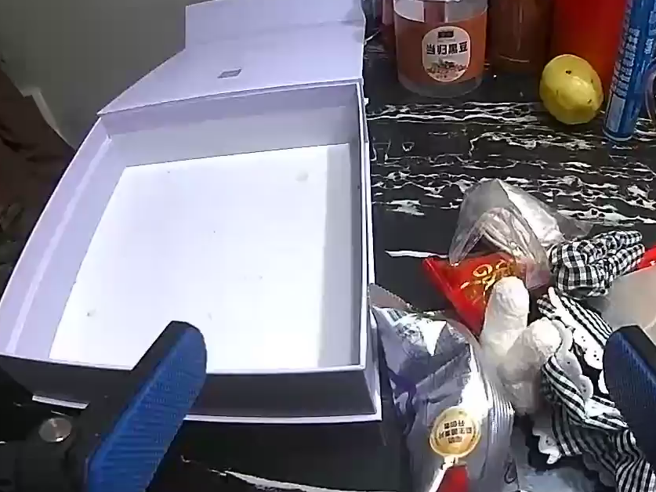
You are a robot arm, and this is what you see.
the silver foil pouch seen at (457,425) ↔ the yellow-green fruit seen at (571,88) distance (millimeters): 276
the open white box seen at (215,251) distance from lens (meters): 0.303
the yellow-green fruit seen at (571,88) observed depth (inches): 14.1
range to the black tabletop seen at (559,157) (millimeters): 361
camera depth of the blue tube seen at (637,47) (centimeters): 31.4
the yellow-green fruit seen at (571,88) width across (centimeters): 5.8
